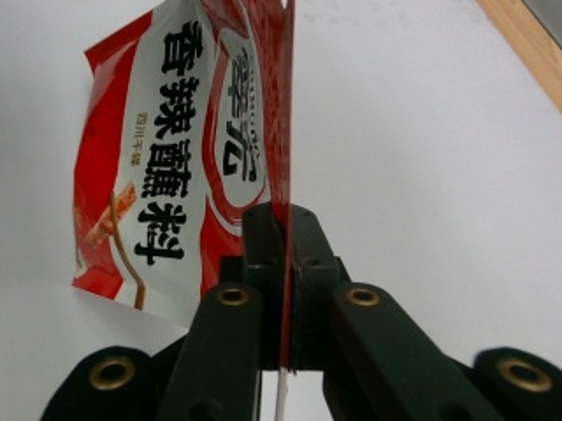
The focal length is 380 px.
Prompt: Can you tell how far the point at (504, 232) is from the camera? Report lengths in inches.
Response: 12 inches.

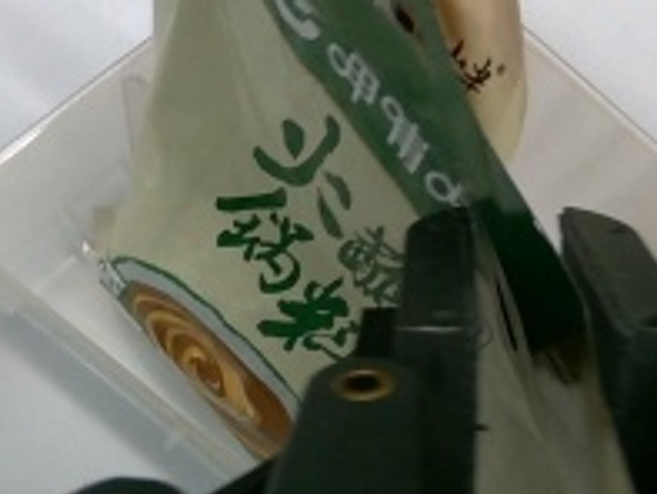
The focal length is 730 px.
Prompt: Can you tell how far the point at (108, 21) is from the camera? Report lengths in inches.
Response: 10 inches.

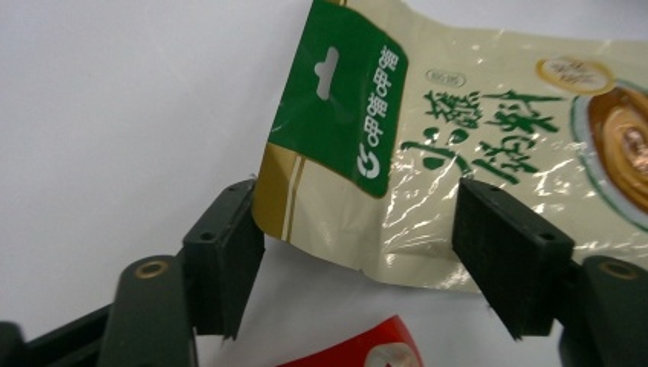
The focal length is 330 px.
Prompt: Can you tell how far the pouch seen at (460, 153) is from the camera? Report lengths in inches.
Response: 5 inches.

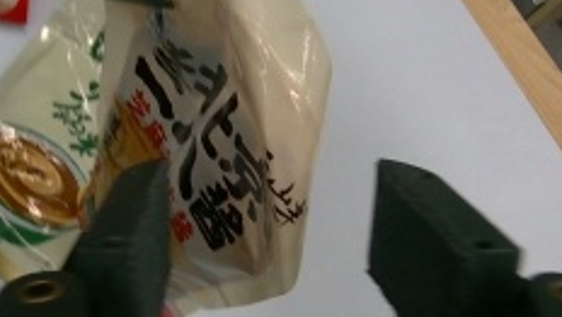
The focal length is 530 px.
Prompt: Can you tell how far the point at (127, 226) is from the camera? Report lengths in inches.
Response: 3 inches.

